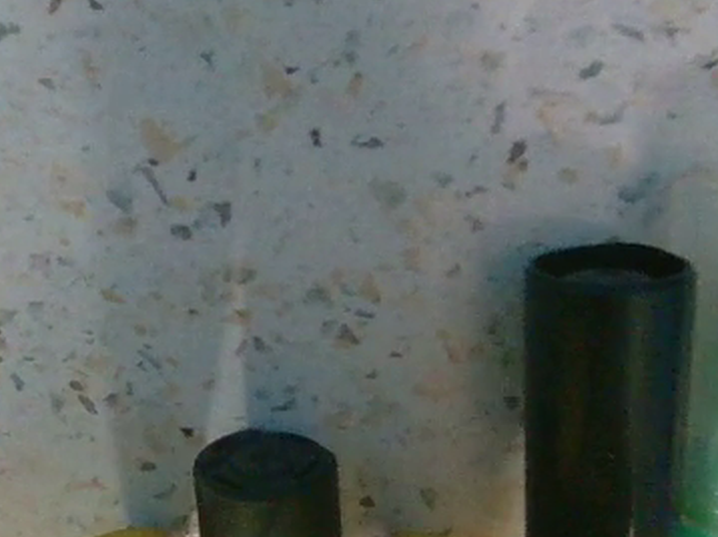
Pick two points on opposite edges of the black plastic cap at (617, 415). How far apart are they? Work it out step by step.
Actual span ≈ 1.4 cm
Edge pixels: (524, 415), (682, 415)
Span in pixels = 682 - 524 = 158 px
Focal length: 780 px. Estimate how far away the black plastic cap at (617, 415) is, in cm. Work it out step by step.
Depth = focal length · actual span / span in pixels = 780 · 1.4 / 158 = 6.9 cm
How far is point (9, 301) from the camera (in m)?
0.08
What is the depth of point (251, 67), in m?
0.08
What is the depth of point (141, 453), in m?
0.09
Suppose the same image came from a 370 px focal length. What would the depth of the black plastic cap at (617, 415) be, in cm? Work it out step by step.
Depth = focal length · actual span / span in pixels = 370 · 1.4 / 158 = 3.3 cm
